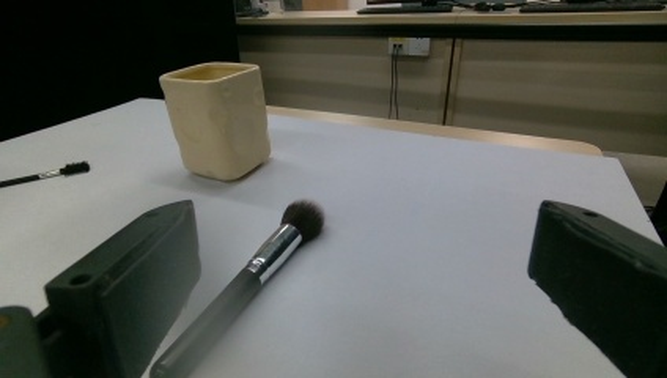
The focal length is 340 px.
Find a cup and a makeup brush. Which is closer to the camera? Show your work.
Cup: pixel (214, 90), depth ≈ 31.3 cm
Makeup brush: pixel (302, 222), depth ≈ 26.9 cm
Depths: 26.9 < 31.3
Answer: makeup brush
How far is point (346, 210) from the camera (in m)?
0.312
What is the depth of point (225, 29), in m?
1.359
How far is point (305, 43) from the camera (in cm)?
161.5
